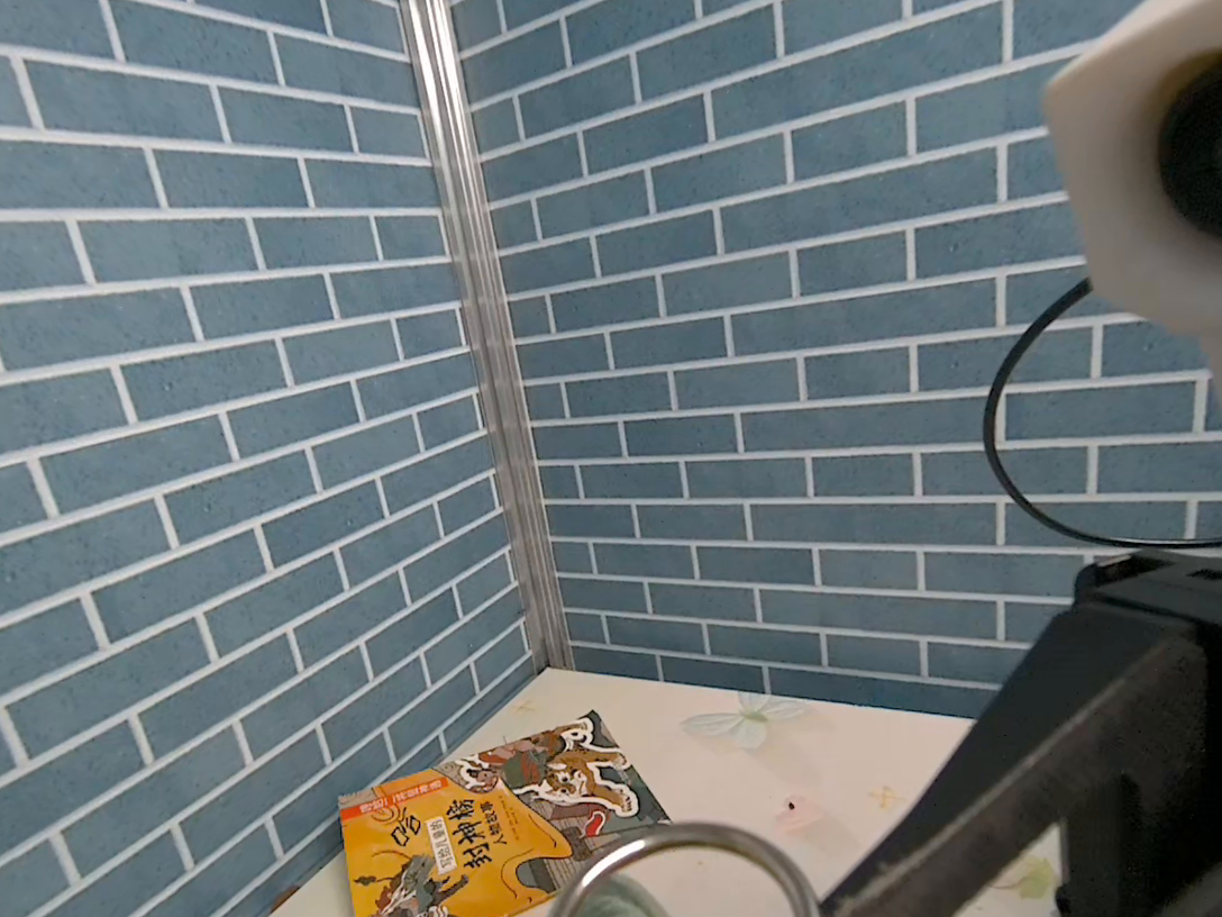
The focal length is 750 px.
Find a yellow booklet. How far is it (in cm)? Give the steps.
Pixel: (466, 840)
Edges: (351, 891), (630, 764)
Size in the image = sqrt((630 - 351)**2 + (891 - 764)**2) = 307 px
Actual size ~ 22.4 cm
Distance from the camera = focal length * actual size / size in the image = 750 * 22.4 / 307 = 54.7 cm
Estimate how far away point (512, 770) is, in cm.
63.6
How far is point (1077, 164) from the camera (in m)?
0.09
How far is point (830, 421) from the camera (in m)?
0.66
